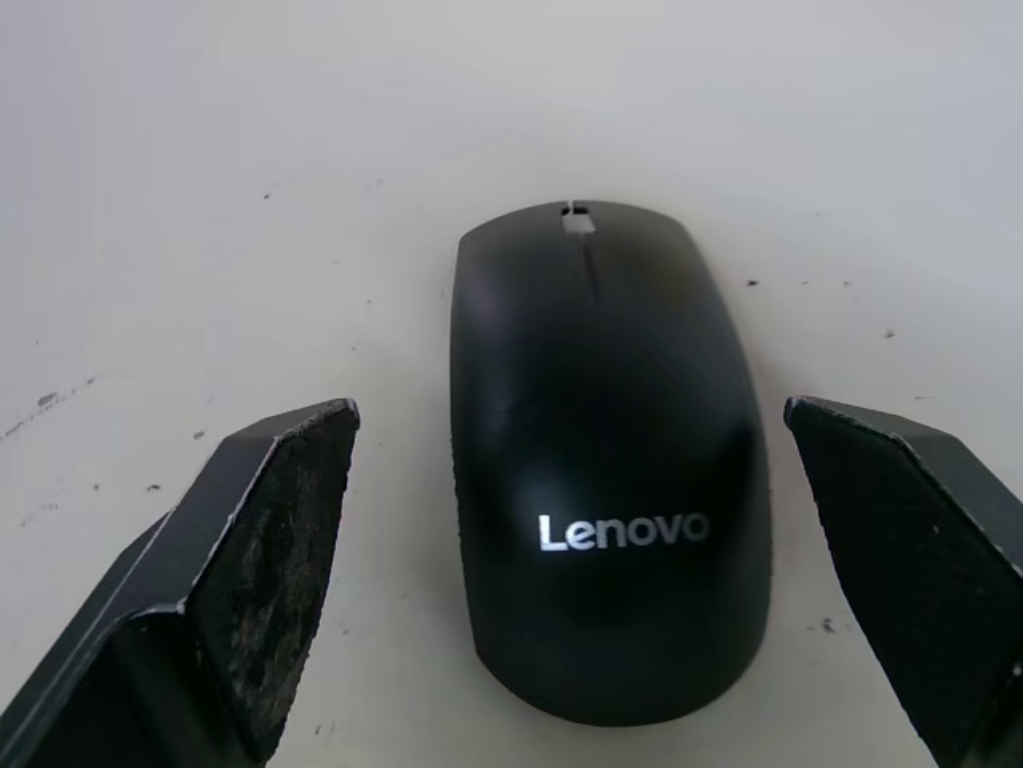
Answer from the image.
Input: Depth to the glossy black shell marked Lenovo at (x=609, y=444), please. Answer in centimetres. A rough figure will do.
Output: about 10 cm
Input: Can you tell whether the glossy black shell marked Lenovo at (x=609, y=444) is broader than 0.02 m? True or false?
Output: true
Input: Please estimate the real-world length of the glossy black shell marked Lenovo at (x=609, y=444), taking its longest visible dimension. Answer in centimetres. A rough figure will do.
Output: about 10 cm
